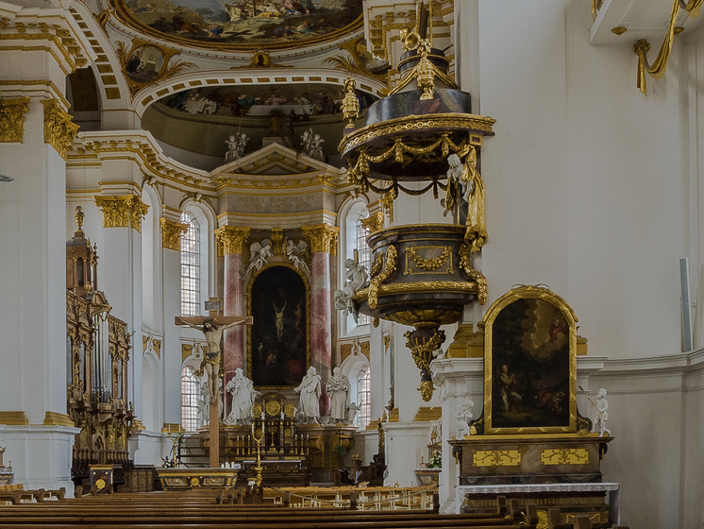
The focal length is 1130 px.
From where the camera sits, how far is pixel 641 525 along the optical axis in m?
10.7

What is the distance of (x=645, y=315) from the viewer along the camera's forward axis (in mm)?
11127

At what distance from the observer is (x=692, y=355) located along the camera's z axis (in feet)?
34.7

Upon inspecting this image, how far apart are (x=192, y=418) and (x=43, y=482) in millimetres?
11362

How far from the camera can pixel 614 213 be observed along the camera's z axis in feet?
37.3

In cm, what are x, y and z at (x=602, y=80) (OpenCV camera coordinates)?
(251, -185, 1165)

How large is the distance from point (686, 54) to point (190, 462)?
20.0 meters

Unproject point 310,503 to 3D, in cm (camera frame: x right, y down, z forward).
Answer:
(-60, 339, 1597)

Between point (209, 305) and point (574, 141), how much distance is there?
602 inches

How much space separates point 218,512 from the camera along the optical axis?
30.1 feet

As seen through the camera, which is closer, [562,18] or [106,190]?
[562,18]

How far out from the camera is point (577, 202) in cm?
1149

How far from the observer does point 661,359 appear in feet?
35.7

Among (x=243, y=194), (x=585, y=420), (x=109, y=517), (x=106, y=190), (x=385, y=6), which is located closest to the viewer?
(x=109, y=517)

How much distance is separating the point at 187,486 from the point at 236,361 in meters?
8.44

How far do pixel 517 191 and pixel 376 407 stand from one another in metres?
15.2

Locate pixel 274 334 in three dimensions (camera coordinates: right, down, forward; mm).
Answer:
(-2186, 1969, 31447)

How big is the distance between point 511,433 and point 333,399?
2049 centimetres

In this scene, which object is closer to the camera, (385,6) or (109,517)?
(109,517)

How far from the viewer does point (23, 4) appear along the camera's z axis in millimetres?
20652

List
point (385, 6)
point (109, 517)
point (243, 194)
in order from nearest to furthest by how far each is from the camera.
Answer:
point (109, 517) → point (385, 6) → point (243, 194)

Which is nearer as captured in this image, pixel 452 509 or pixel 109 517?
pixel 109 517

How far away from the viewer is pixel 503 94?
11.7 meters
